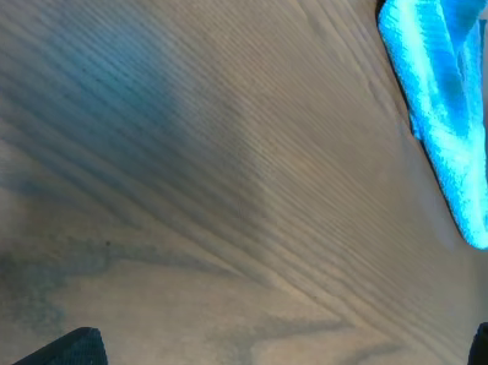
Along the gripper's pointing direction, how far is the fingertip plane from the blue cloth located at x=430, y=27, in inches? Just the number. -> 12.2
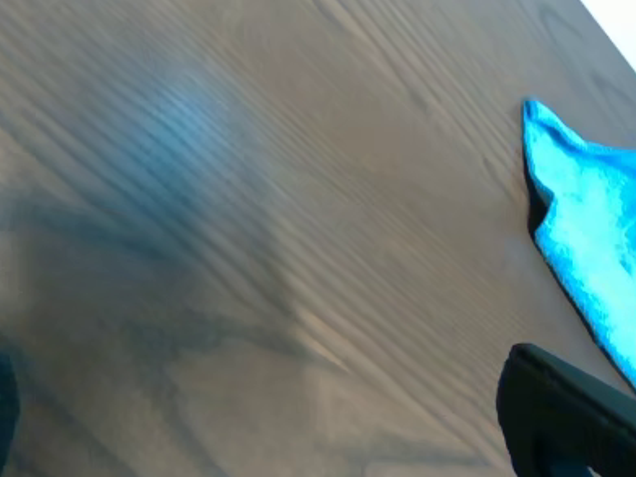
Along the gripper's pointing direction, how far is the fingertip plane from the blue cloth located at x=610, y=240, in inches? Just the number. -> 11.4
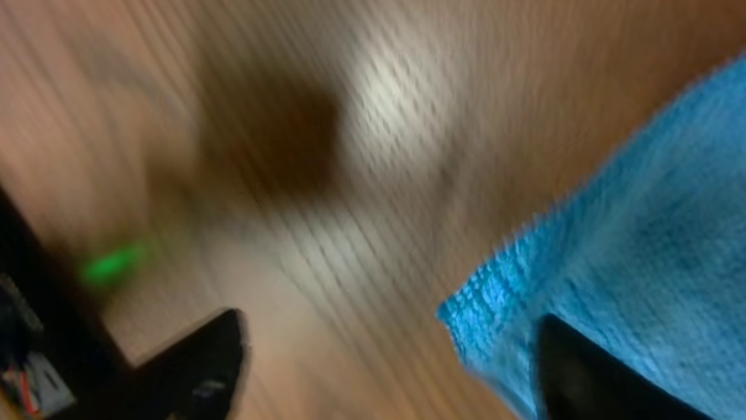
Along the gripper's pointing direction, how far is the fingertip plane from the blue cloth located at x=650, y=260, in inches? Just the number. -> 1.2
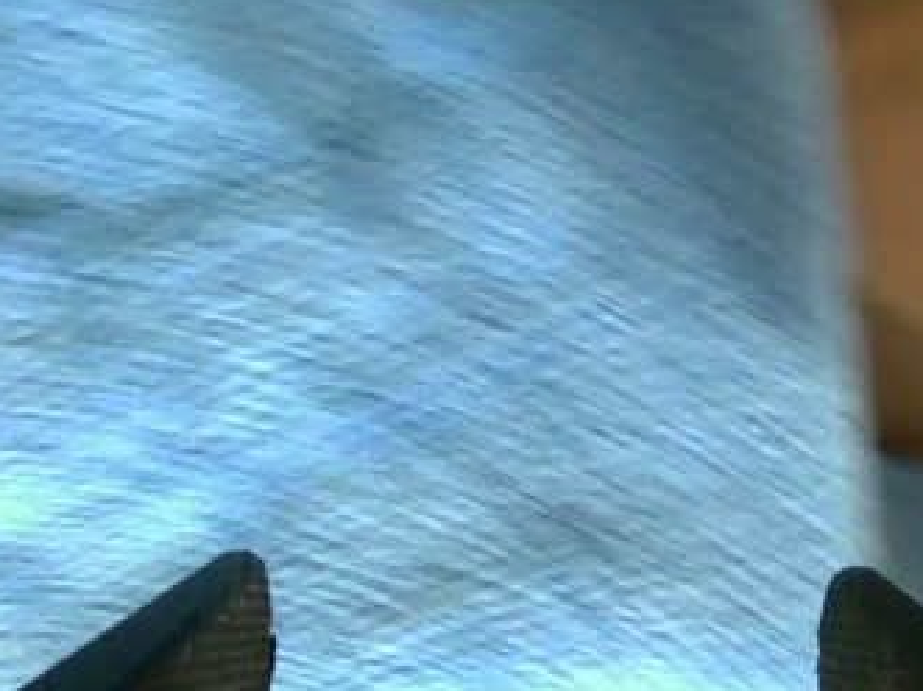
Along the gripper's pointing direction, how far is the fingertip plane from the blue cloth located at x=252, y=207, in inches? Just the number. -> 2.6
